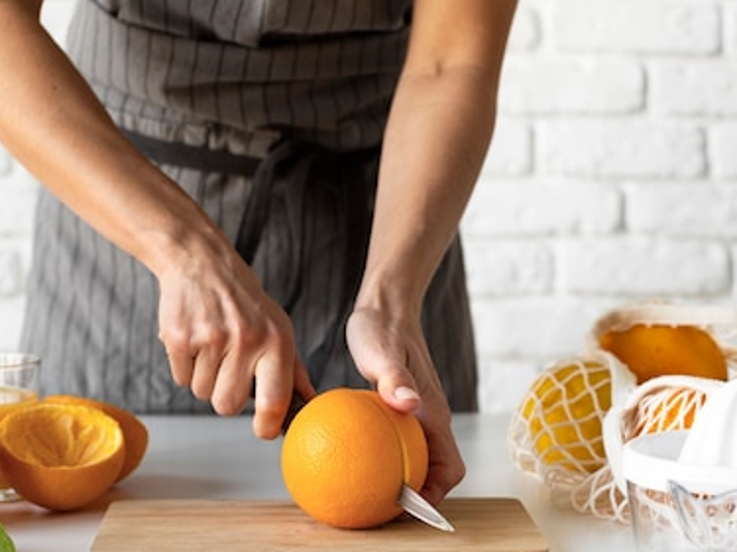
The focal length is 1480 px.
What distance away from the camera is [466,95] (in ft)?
4.07

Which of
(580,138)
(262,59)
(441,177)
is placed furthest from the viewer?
(580,138)

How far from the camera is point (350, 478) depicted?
2.90ft

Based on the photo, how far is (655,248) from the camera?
2.16 metres

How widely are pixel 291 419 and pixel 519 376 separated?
46.1 inches

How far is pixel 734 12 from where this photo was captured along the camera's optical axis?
2.17m

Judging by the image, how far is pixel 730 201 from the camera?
217cm

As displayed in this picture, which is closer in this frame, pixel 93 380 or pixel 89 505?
pixel 89 505

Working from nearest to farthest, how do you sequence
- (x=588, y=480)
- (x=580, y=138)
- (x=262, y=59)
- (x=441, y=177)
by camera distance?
(x=588, y=480), (x=441, y=177), (x=262, y=59), (x=580, y=138)

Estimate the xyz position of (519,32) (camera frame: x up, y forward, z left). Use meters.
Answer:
(0.35, 2.13, -0.22)

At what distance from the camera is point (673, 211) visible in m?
2.17

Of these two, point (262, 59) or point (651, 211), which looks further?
point (651, 211)

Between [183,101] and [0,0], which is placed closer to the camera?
[0,0]

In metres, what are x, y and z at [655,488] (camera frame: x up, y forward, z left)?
(-0.12, 0.81, -0.16)

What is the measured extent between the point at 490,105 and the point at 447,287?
1.22 feet

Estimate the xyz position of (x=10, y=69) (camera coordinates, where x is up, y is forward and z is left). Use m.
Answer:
(0.16, 1.12, 0.27)

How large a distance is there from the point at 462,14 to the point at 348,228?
0.30 metres

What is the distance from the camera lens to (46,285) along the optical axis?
1589mm

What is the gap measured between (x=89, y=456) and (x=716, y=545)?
438mm

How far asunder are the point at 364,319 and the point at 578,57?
1209 millimetres

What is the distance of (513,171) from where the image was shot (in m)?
2.13

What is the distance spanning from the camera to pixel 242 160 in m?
1.47

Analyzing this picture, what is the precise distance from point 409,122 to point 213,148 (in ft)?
0.98
